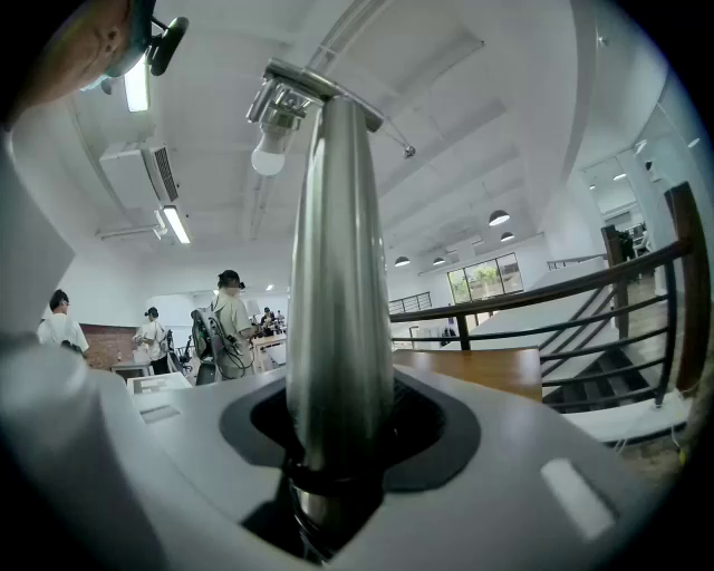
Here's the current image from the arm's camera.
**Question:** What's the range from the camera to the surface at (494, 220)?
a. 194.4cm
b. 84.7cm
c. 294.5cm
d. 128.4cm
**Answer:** c

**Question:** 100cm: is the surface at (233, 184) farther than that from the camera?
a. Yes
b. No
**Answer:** a

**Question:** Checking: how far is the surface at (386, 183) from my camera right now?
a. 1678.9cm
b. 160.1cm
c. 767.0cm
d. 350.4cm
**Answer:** d

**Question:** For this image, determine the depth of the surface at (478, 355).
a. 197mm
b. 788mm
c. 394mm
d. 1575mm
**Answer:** b

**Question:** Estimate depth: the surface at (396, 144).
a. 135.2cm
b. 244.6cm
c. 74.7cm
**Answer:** b

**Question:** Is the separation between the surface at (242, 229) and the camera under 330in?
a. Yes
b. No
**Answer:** a

